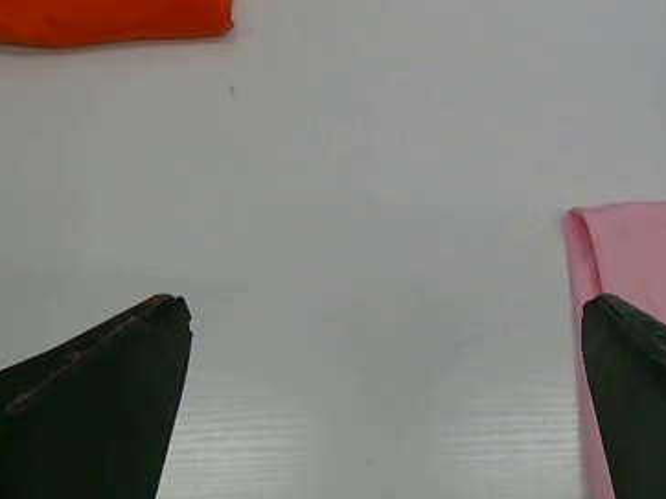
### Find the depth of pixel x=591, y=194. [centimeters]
about 42.6 cm

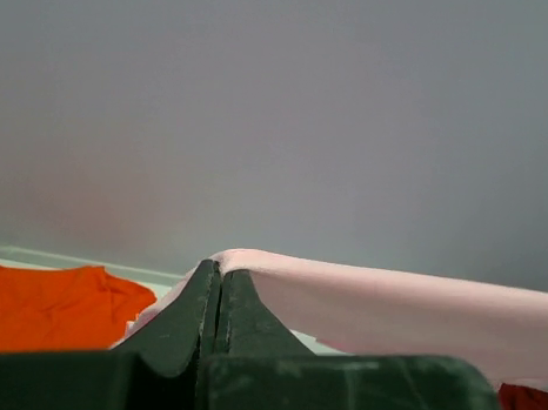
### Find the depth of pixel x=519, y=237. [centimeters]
about 93.2 cm

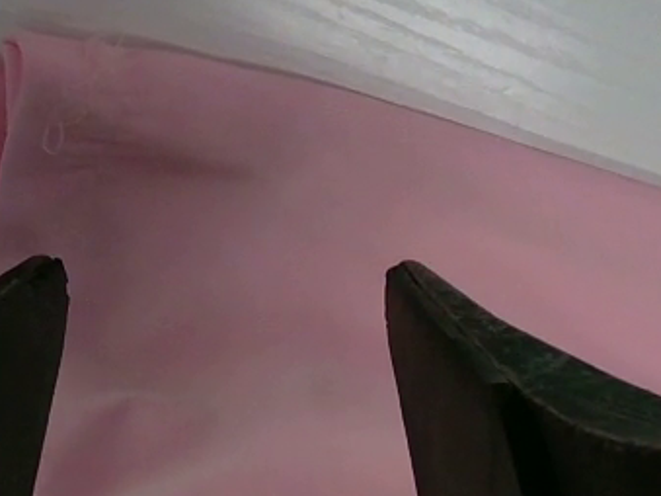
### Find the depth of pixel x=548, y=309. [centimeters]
about 22.9 cm

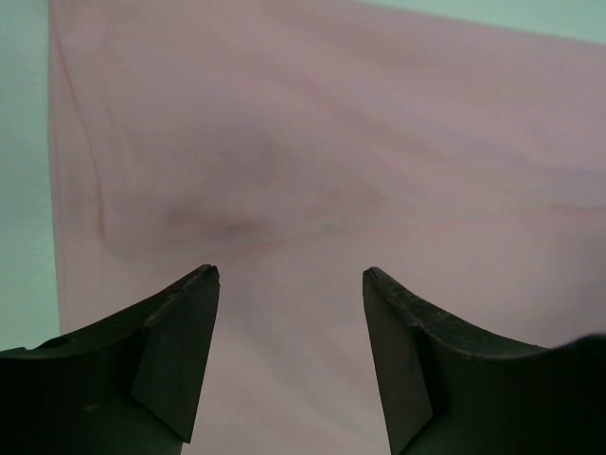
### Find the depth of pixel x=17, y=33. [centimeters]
about 15.9 cm

